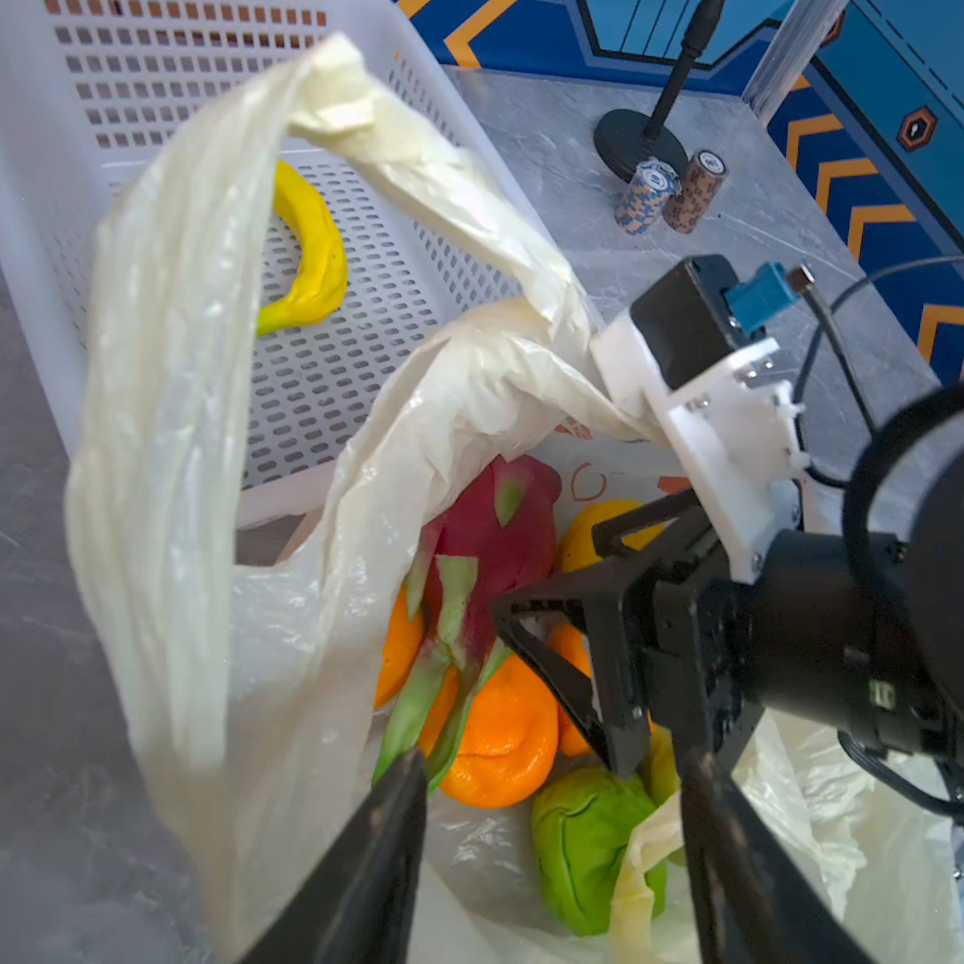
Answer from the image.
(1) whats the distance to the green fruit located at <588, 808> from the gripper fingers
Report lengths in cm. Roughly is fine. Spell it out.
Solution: twenty-one centimetres
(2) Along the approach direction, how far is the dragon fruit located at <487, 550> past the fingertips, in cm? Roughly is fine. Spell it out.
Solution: seventeen centimetres
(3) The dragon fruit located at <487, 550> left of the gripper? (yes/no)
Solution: yes
